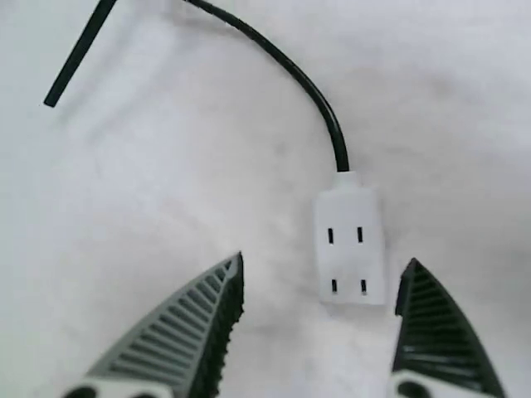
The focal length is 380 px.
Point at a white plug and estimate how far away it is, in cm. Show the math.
Location: (347, 220)
Edges: (345, 172), (352, 302)
Size in pixels = sqrt((352 - 345)^2 + (302 - 172)^2) = 130 px
Actual size: about 5.6 cm
Depth = focal length * actual size / size in pixels = 380 * 5.6 / 130 = 16.4 cm
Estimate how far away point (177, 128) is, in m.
0.163
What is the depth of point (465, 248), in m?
0.153
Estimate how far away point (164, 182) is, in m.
0.169
